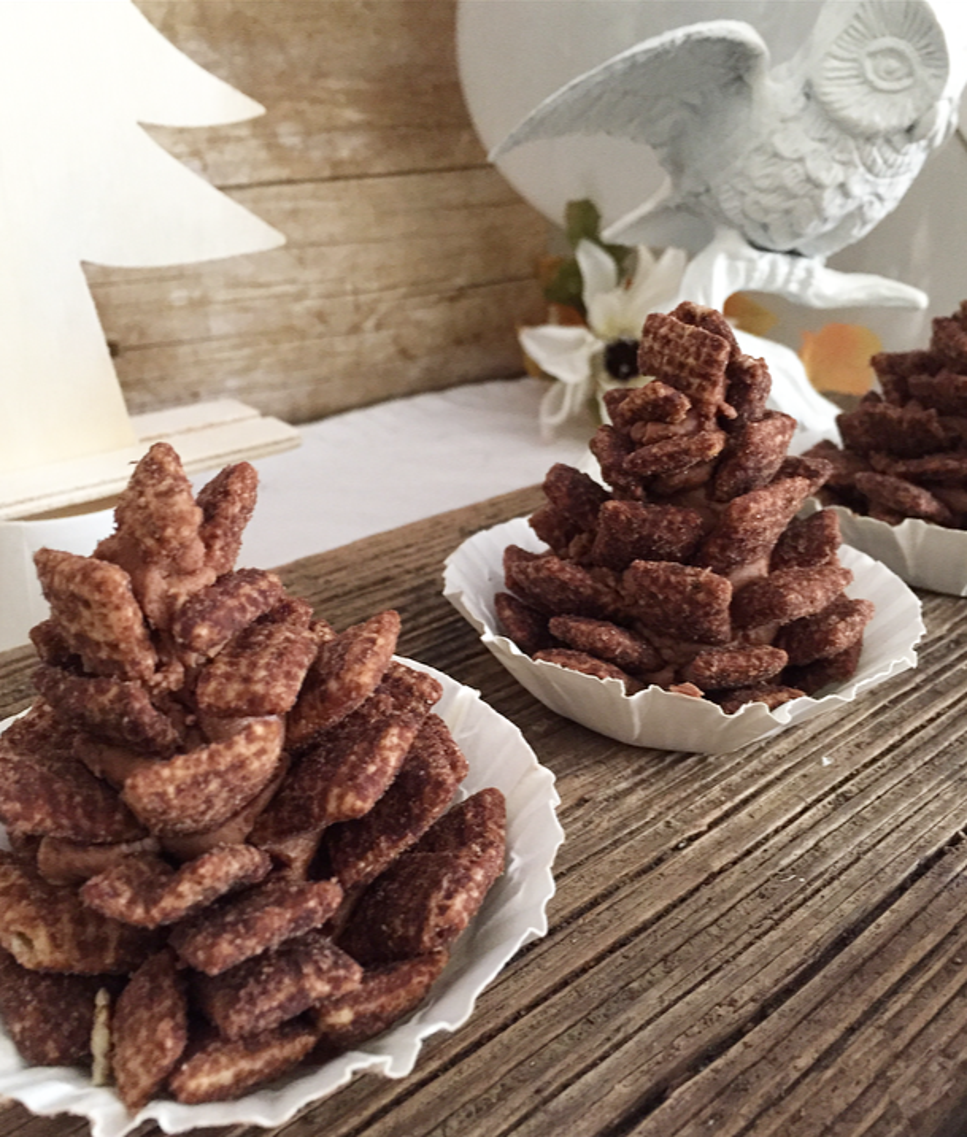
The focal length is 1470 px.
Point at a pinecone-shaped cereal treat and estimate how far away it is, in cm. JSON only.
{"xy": [689, 537], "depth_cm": 24.1}
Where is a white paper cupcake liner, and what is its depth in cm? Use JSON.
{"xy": [658, 704], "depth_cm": 23.7}
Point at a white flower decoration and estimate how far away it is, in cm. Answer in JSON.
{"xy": [601, 329], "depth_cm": 37.0}
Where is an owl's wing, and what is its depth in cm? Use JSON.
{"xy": [659, 92], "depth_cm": 31.7}
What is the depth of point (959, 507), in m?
0.28
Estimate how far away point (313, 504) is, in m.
0.34
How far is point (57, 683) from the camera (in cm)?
19.8
